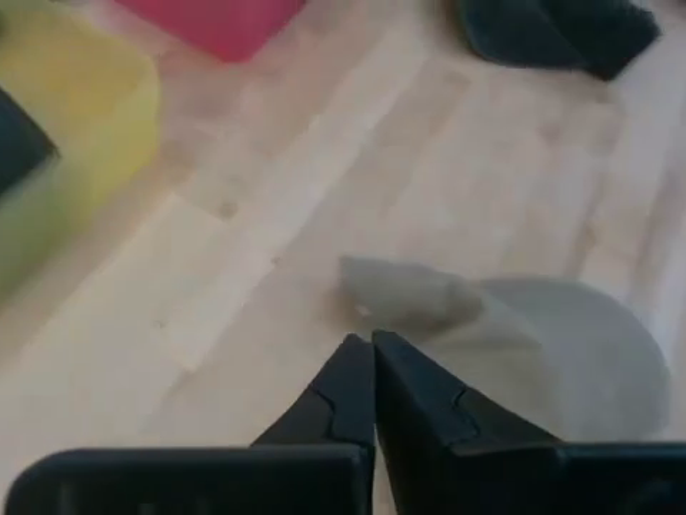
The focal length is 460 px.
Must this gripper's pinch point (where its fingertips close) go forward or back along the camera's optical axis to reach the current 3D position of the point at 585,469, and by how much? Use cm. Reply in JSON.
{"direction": "back", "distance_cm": 7.3}

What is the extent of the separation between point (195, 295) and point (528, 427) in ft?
0.902

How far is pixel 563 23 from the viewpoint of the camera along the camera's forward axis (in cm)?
44.5

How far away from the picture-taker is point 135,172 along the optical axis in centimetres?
33.7

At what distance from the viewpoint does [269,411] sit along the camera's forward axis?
0.285 metres

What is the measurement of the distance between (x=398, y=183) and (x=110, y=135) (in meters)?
0.210

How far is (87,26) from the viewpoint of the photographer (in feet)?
0.992

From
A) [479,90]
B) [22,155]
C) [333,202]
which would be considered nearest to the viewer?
[22,155]

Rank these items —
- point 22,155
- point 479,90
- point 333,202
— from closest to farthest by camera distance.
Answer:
point 22,155 → point 333,202 → point 479,90

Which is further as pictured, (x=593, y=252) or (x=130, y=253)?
(x=593, y=252)

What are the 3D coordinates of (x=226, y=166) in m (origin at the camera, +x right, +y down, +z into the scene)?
(-0.090, -0.070, 0.353)

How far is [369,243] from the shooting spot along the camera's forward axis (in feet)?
1.134

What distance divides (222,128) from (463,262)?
21.7 cm

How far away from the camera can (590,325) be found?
1.078 ft

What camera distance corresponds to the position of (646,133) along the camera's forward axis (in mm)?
445

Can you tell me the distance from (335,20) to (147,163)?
23.0cm

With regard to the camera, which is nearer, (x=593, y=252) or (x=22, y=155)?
(x=22, y=155)

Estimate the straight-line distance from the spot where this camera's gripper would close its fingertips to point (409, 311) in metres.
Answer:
0.204

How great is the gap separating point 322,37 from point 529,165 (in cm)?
21.9

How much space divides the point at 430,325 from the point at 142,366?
0.612 feet

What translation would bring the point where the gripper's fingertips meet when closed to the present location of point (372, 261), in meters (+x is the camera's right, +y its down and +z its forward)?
(0.015, -0.018, 0.225)

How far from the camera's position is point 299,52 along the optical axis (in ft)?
1.365

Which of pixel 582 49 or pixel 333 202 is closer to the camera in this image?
pixel 333 202

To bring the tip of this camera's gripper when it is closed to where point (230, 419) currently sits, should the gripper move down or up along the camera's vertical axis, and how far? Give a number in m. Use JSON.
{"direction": "down", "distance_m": 0.079}

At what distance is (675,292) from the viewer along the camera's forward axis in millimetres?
374

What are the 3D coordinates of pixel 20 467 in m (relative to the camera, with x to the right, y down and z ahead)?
(-0.182, 0.118, 0.249)

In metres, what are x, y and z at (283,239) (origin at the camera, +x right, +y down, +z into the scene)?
(-0.043, -0.013, 0.335)
